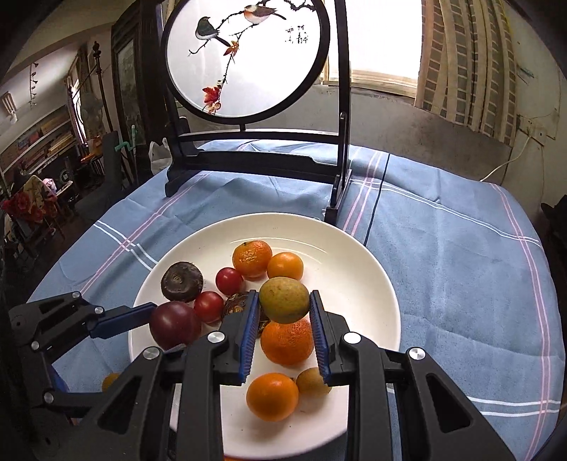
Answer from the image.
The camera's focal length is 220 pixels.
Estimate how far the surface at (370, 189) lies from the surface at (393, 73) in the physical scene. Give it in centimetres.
73.2 cm

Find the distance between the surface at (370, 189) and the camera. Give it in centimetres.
36.3 cm

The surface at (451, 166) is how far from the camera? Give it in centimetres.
71.8 cm

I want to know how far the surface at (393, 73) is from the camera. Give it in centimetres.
62.6 cm

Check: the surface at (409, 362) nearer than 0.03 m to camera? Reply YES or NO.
NO

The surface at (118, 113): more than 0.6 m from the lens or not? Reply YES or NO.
YES

